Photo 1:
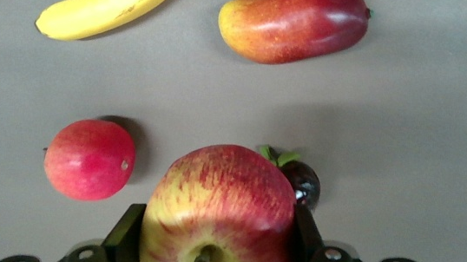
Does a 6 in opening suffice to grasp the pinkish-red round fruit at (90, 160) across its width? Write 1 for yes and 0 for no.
1
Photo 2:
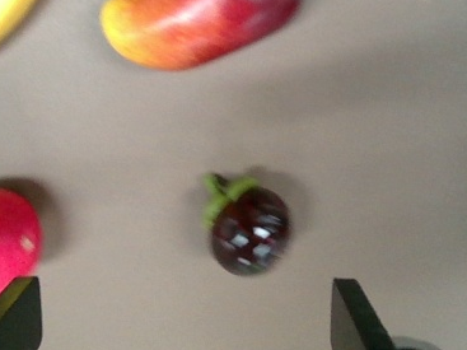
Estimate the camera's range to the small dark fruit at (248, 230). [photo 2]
I'd estimate 12.6 in.
